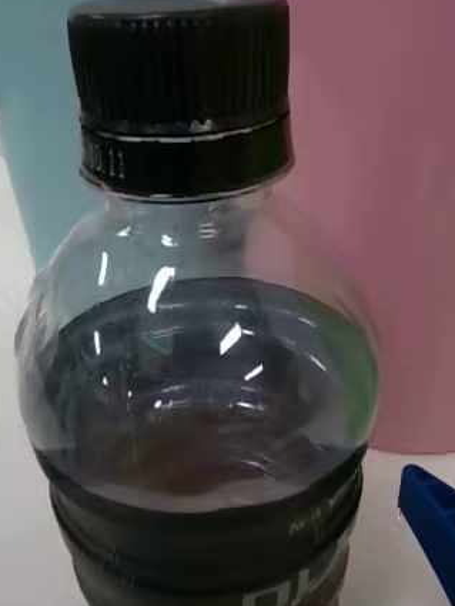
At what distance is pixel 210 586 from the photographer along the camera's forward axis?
0.303 ft

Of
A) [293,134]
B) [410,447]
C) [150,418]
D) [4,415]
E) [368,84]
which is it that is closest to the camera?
[150,418]

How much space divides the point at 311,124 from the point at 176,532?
137mm

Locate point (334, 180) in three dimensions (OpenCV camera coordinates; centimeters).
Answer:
(3.4, -3.9, 18.5)

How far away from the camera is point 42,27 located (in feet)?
0.764

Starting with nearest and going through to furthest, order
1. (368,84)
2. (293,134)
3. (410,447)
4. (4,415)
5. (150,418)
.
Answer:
(150,418), (368,84), (293,134), (410,447), (4,415)

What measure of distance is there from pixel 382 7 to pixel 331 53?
18mm

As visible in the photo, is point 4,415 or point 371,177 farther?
point 4,415

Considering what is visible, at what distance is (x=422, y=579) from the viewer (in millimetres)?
193

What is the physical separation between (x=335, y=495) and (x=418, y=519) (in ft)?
0.166

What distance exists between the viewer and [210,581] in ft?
0.300

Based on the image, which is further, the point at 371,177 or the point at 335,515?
the point at 371,177

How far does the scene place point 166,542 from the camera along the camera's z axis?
87 millimetres

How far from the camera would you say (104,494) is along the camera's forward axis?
87mm

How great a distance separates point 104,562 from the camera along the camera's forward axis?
0.098m

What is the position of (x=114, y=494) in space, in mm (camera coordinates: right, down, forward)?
(-18, 30, 86)

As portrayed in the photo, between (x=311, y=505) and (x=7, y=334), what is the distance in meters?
0.274

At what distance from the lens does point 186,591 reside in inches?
3.66

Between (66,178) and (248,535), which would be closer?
(248,535)

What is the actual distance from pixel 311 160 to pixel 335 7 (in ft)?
0.148

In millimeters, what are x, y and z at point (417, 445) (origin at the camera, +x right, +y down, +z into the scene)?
(79, 59, 235)

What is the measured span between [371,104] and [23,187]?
196mm

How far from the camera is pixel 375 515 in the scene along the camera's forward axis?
0.215 m
